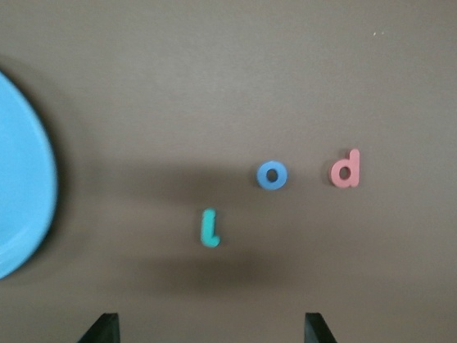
left/right shift for the pink letter (centimetres; count left as positive): -11.1
the blue plate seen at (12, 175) sideways correction (centimetres; positive means left): 16.8
end effector to the blue plate axial (centimetres): 9.7
wrist-cam vertical offset from the gripper's centerline to the blue plate (centimetres; positive means up): 7.4
up-down alignment to the pink letter, tool frame (centimetres; use signs: + is up): 8.4
